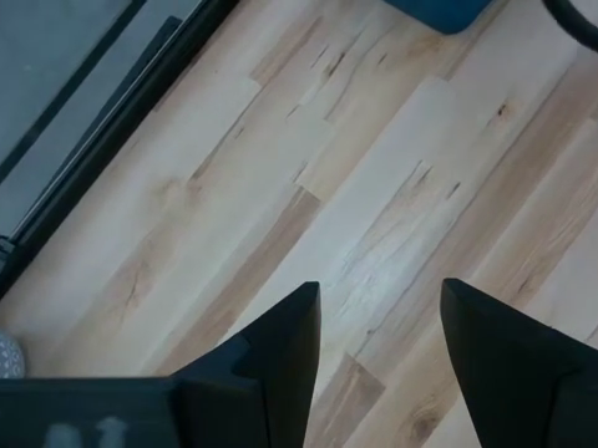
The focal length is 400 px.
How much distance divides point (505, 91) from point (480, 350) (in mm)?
309

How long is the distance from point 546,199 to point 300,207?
198 millimetres

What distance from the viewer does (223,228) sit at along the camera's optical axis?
38.0 cm

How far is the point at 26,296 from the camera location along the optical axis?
17.37 inches

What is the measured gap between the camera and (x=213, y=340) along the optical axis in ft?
1.169

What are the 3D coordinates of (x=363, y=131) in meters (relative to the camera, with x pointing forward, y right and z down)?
(0.355, 0.058, -0.082)

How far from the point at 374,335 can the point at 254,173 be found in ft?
0.598

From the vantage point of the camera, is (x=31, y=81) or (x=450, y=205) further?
(x=31, y=81)

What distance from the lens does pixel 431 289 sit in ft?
0.992

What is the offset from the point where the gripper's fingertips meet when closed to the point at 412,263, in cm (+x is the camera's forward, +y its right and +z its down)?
(20.4, 6.9, 1.1)

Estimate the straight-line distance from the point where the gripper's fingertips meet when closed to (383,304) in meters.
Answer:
0.214

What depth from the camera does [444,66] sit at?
344 millimetres

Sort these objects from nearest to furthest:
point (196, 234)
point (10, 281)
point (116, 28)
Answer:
point (196, 234) < point (10, 281) < point (116, 28)

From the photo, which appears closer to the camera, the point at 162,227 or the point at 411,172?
the point at 411,172

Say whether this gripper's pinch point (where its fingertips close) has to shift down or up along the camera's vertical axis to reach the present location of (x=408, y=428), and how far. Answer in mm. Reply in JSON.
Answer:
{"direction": "down", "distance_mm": 129}

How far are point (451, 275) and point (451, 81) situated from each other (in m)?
0.169

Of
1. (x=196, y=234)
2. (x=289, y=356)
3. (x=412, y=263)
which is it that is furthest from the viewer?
(x=196, y=234)

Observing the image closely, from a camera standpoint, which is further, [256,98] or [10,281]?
[10,281]

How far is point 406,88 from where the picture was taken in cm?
35.1

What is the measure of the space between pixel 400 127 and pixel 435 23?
0.326 feet

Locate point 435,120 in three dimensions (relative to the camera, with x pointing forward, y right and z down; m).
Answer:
(0.334, 0.117, -0.089)

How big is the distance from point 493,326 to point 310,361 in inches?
1.53

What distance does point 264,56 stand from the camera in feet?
1.356

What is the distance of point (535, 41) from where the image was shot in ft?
1.052

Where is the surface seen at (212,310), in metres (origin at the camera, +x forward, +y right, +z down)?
(0.364, -0.075, 0.076)

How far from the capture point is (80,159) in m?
0.444

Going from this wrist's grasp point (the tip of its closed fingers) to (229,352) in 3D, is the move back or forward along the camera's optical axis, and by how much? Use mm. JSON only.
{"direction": "back", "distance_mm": 40}
